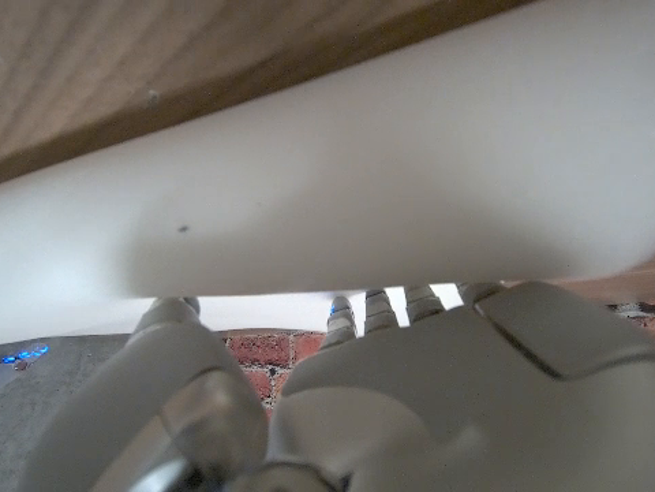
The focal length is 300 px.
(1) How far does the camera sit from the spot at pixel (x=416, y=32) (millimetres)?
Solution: The camera is 63 millimetres from the spot at pixel (x=416, y=32).
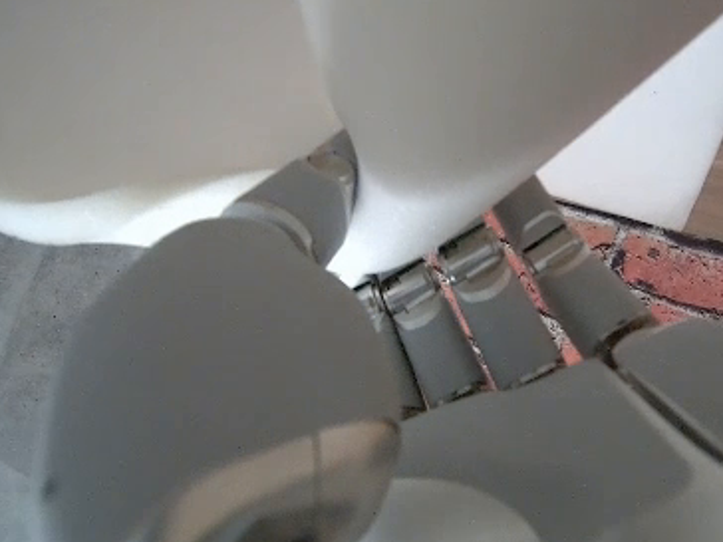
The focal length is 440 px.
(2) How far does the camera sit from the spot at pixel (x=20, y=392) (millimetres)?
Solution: The camera is 942 millimetres from the spot at pixel (x=20, y=392).
